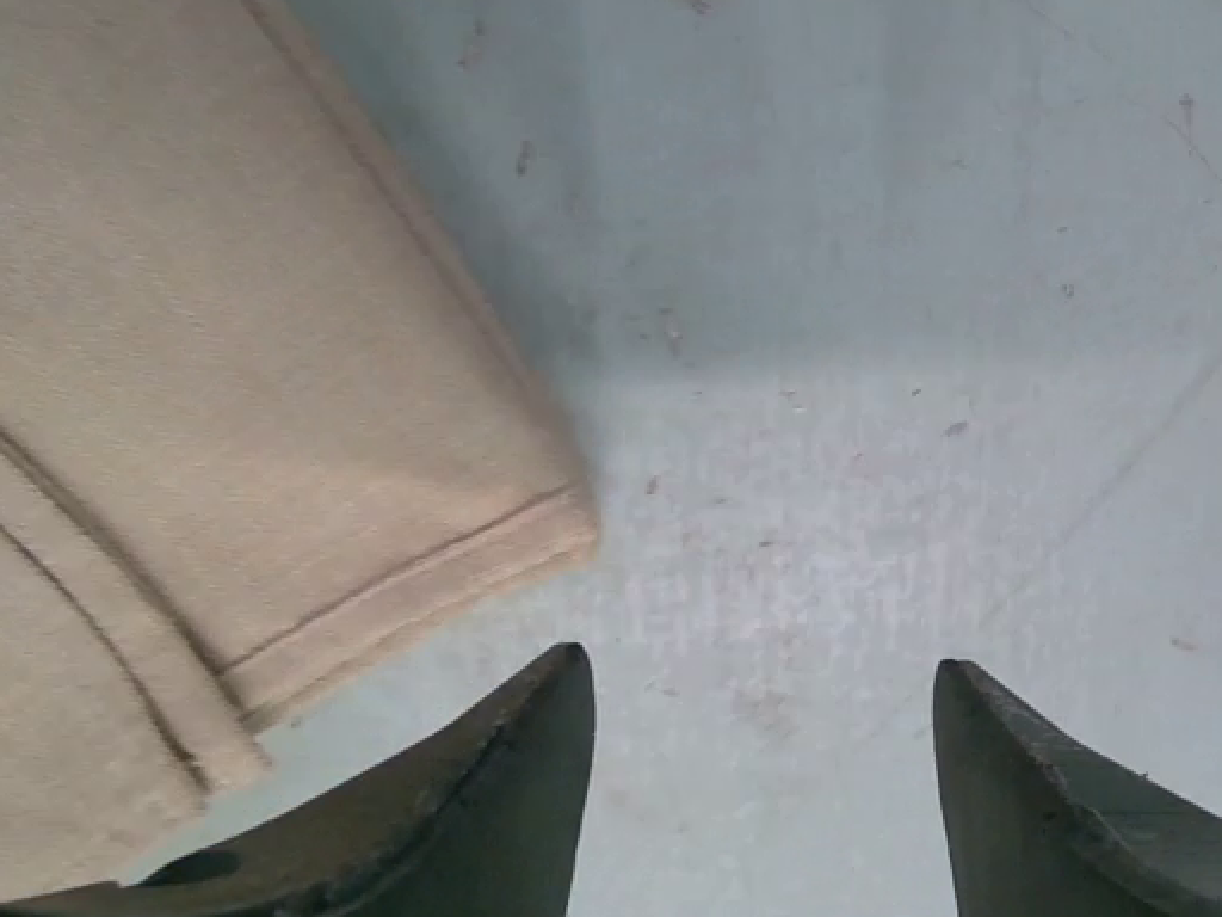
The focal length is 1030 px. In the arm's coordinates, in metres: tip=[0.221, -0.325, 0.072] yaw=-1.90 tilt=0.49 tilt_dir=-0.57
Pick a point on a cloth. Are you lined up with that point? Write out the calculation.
Cloth: at (180, 454)
Spot straight below the gripper: (716, 533)
Offset right in the picture ≈ -0.099 m
Offset up in the picture ≈ 0.021 m
Picture right, in the arm's axes = (cos(yaw), sin(yaw)) = (cos(-1.90), sin(-1.90)) = (-0.323, -0.946)
Picture up, in the arm's axes = (-sin(yaw), cos(yaw)) = (0.946, -0.323)
Move = offset right · picture right + offset up · picture up = -0.099 · (-0.323, -0.946) + 0.021 · (0.946, -0.323) = (0.052, 0.087) m
Goal = tip + move = (0.221, -0.325) + (0.052, 0.087) = (0.273, -0.238) m
Distance to move = √(0.052² + 0.087²) = 0.101 m
Lined up (within 0.02 m)? 0.101 ≥ 0.02, so no
